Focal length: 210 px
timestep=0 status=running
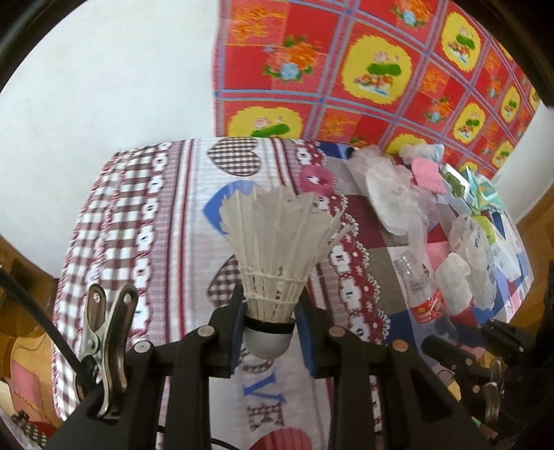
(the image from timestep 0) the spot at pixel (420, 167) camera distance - 28cm.
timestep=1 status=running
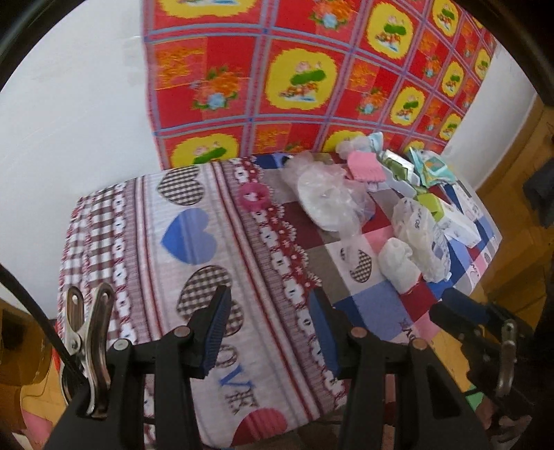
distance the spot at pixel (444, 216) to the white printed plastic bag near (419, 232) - 14cm.
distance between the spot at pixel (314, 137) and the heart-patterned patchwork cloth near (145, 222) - 33cm.
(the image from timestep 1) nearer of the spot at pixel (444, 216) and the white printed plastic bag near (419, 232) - The white printed plastic bag near (419, 232).
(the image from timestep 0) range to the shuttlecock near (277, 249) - 10cm.
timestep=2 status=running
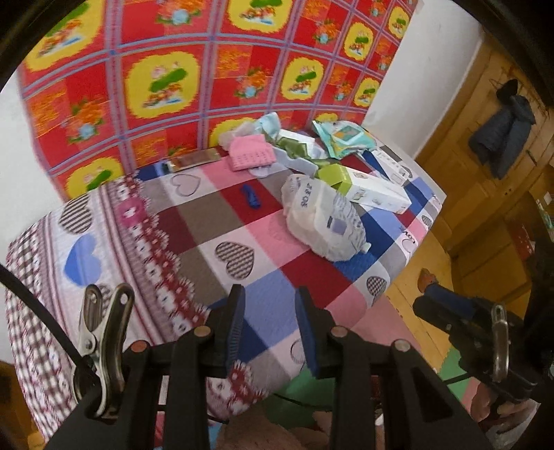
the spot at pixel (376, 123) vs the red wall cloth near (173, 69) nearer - The red wall cloth near (173, 69).
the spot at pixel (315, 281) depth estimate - 28cm.
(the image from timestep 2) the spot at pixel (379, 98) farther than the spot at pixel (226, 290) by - 33cm.
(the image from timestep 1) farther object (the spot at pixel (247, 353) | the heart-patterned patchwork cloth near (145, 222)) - The heart-patterned patchwork cloth near (145, 222).
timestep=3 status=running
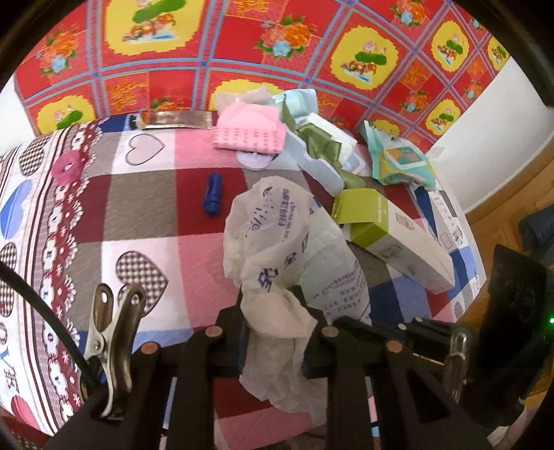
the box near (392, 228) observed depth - 20cm.
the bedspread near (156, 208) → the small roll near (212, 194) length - 6cm.
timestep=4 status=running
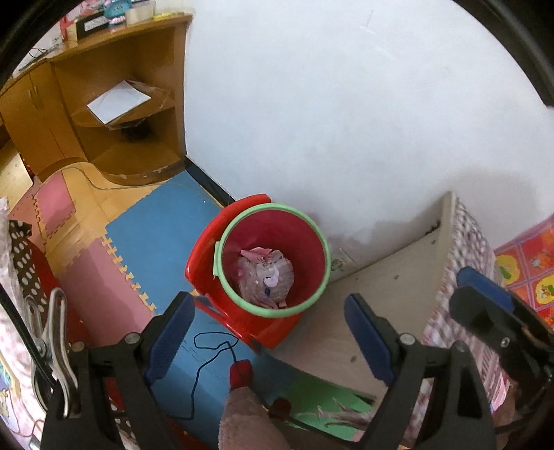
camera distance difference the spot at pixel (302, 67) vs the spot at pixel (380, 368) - 26cm.
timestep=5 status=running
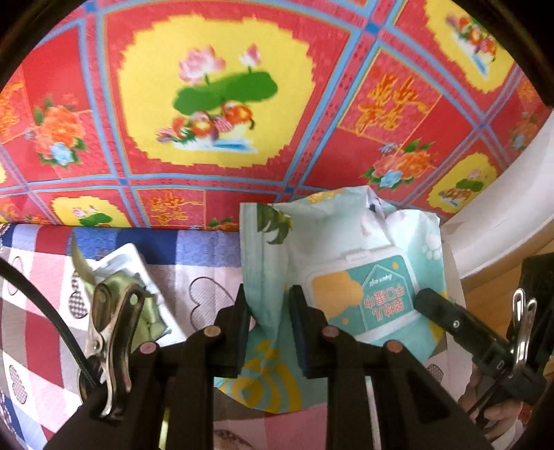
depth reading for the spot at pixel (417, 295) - 11cm.
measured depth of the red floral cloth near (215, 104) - 10cm.
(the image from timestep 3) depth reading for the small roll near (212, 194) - 19cm.
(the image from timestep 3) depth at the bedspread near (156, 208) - 18cm.
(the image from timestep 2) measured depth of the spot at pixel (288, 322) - 24cm.
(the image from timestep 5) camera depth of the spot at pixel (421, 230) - 14cm.
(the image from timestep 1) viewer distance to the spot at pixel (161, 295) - 21cm.
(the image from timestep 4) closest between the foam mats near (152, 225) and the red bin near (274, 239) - The red bin.
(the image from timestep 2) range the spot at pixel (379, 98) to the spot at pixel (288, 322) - 79cm.
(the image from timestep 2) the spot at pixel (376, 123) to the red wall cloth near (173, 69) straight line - 79cm.
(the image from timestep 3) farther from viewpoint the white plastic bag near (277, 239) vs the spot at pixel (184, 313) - The spot at pixel (184, 313).
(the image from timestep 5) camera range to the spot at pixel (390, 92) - 9cm.
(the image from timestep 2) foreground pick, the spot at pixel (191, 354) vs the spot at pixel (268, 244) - The spot at pixel (191, 354).
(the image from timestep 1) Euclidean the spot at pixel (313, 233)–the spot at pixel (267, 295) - 11cm.
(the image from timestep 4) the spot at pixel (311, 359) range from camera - 41cm.
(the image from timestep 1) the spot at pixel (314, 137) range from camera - 37cm.
